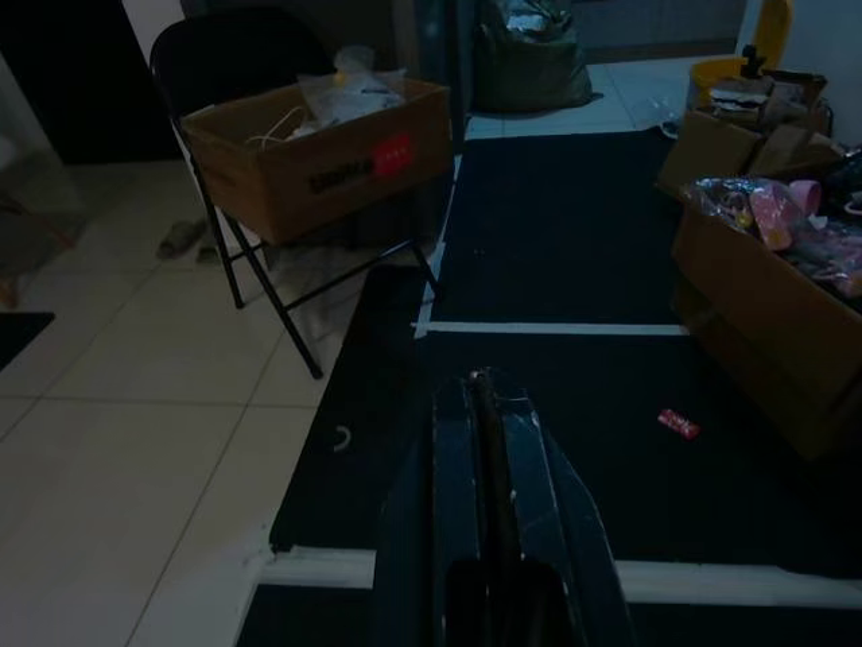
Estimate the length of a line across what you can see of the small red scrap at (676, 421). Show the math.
Physical size ≈ 7.7 cm
Edges: (660, 412), (696, 434)
Size in the image = √((696 − 660)² + (434 − 412)²) = 42 px
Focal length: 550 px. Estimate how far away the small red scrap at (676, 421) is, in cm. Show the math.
Distance = focal length × physical size / size in the image = 550 × 7.7 / 42 = 100.8 cm
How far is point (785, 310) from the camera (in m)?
0.943
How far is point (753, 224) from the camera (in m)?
1.000
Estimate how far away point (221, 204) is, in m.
1.109
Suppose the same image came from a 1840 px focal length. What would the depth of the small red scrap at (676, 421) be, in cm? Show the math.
Distance = focal length × physical size / size in the image = 1840 × 7.7 / 42 = 337.3 cm
